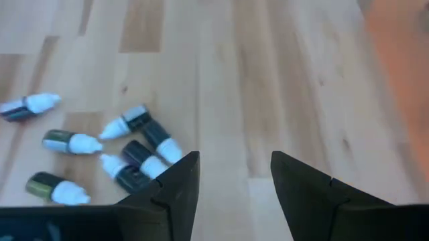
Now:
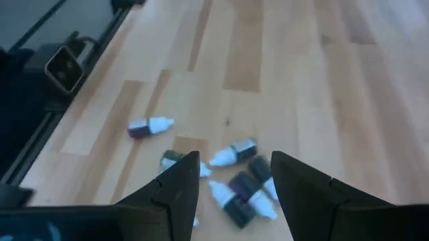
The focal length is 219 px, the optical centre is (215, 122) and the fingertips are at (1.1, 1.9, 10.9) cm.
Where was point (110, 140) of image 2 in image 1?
out of view
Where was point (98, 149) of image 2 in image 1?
out of view
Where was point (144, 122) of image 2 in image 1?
[19, 103]
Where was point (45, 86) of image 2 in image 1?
out of view
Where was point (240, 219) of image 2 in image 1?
[133, 188]
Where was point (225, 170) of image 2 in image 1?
[117, 141]
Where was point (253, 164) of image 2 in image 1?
[146, 130]
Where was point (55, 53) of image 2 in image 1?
out of view
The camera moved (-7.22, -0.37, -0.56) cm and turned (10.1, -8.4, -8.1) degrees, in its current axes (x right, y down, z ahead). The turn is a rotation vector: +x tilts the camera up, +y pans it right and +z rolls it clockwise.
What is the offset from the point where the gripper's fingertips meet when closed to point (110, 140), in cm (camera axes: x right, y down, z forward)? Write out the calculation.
Same point in image 1: out of view, so can't triangulate
Estimated depth ≈ 23.9 cm
Right of the camera = (x − centre x) × depth ÷ focal length = (110 − 215) × 23.9 ÷ 219 = -11.5 cm
Down from the camera = (y − centre y) × depth ÷ focal length = (140 − 122) × 23.9 ÷ 219 = 2.0 cm
Offset = (right, down, depth) − fingertips = (-11.5, 2.0, 23.9) − (1.1, 1.9, 10.9) = (-12.6, 0.1, 13.0) cm
Between the fingers? no
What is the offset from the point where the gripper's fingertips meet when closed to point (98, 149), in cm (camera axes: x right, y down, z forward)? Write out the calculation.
Same point in image 1: out of view, so can't triangulate
Estimated depth ≈ 23.3 cm
Right of the camera = (x − centre x) × depth ÷ focal length = (98 − 215) × 23.3 ÷ 219 = -12.4 cm
Down from the camera = (y − centre y) × depth ÷ focal length = (149 − 122) × 23.3 ÷ 219 = 2.9 cm
Offset = (right, down, depth) − fingertips = (-12.4, 2.9, 23.3) − (1.1, 1.9, 10.9) = (-13.5, 1.0, 12.4) cm
Between the fingers? no
